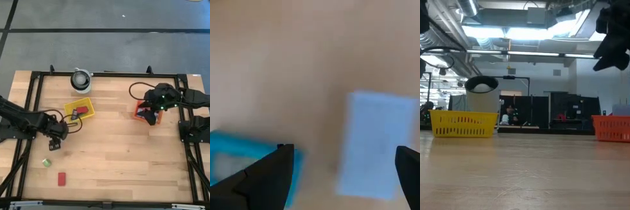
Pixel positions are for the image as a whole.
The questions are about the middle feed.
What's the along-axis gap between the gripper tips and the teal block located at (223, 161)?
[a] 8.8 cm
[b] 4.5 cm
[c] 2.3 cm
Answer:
[c]
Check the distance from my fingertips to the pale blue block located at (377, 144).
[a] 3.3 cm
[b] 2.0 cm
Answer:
[a]
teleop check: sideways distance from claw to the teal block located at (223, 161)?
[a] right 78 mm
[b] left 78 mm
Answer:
[b]
